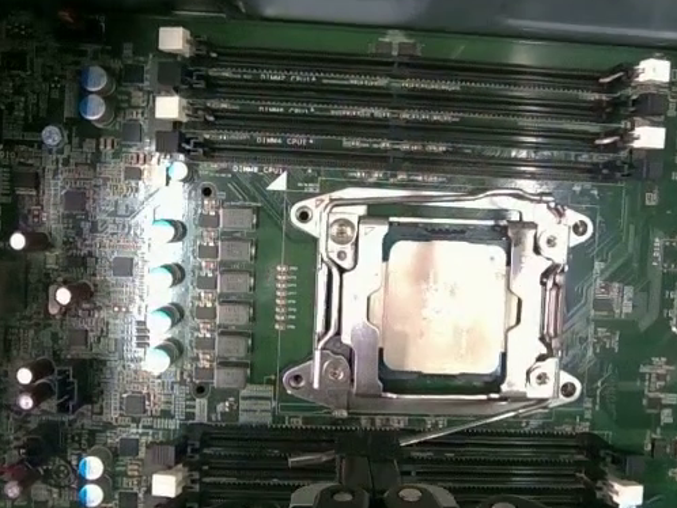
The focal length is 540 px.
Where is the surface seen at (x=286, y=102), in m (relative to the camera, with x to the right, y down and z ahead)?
(-0.017, -0.050, 0.177)

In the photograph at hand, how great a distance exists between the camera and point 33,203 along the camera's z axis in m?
0.175

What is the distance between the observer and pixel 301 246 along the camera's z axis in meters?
0.181

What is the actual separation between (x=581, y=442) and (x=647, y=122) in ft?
0.361

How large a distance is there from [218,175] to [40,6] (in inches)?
3.04

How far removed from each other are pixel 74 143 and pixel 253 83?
62mm

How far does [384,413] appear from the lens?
0.185m

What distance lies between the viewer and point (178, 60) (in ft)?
0.546

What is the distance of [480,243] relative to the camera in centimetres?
17.7

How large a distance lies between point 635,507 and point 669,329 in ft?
0.203

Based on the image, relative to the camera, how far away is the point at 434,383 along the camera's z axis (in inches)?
7.27

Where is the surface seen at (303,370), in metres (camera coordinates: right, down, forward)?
(-0.012, 0.039, 0.182)

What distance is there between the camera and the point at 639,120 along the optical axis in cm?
17.2

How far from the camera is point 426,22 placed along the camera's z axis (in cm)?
17.6

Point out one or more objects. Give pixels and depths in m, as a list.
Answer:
- metal-framed socket [539, 313]: 0.181 m
- cpu [439, 303]: 0.177 m
